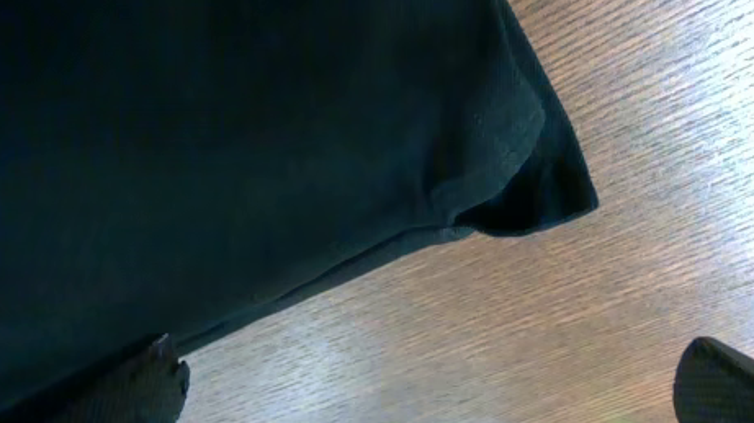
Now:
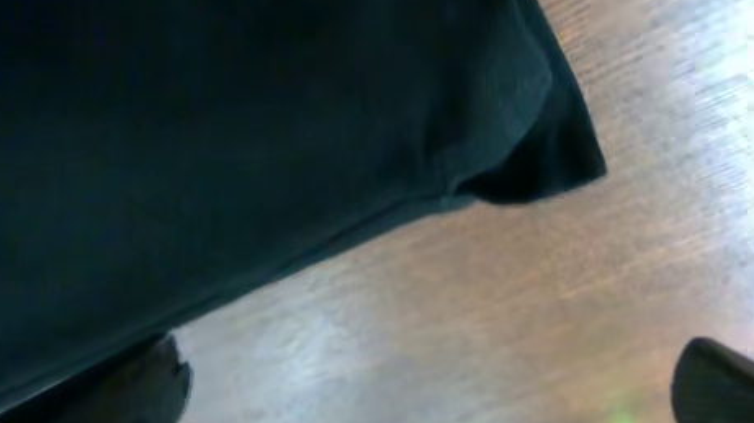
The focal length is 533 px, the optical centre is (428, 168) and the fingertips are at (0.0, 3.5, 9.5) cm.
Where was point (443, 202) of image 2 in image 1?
[442, 232]
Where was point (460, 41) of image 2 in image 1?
[458, 82]
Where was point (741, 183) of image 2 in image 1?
[727, 211]
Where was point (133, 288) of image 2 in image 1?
[142, 316]
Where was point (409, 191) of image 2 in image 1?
[410, 223]
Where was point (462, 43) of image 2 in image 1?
[459, 83]
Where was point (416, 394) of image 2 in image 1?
[417, 418]
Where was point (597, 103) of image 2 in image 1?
[588, 139]
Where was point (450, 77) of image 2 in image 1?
[449, 115]
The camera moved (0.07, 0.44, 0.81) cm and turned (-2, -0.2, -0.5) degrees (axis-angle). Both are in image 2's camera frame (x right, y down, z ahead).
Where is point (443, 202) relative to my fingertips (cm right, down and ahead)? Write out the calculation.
Match in image 1: (442, 232)
Lens distortion: small
Corrected for the turn = (442, 232) rotated by (2, 0.2, 0.5) degrees = (443, 213)
Shift in y = 213 - 202 = 11 px
Pixels from centre = 213 - 168 = 45 px
Depth = (focal length * move down - pixels from centre * move ahead) / shift = (533 * 0.44 - 45 * 0.81) / 11 = (234.52 - 36.45) / 11 = 198.07 / 11 = 18.0 cm
Right of the camera = (x - centre x) * depth / focal length = (443 - 428) * 18.0 / 533 = 0.5 cm
Down from the camera = (y - centre y) * depth / focal length = (202 - 168) * 18.0 / 533 = 1.1 cm
Offset = (right, down, depth) - fingertips = (0.5, 1.1, 18.0) - (0.0, 3.5, 9.5) = (0.5, -2.4, 8.5) cm
Between the fingers? no
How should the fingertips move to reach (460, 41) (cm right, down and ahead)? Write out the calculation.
Match in image 1: (458, 82)
Lens distortion: small
Corrected for the turn = (458, 82) rotated by (2, 0.2, 0.5) degrees = (461, 63)
Shift in y = 63 - 41 = 22 px
Pixels from centre = 63 - 168 = -105 px
Depth = (focal length * move down - pixels from centre * move ahead) / shift = (533 * 0.44 - (-105) * 0.81) / 22 = (234.52 - (-85.05)) / 22 = 319.57 / 22 = 14.5 cm
Right of the camera = (x - centre x) * depth / focal length = (460 - 428) * 14.5 / 533 = 0.9 cm
Down from the camera = (y - centre y) * depth / focal length = (41 - 168) * 14.5 / 533 = -3.5 cm
Offset = (right, down, depth) - fingertips = (0.9, -3.5, 14.5) - (0.0, 3.5, 9.5) = (0.9, -7.0, 5.0) cm
Between the fingers? no
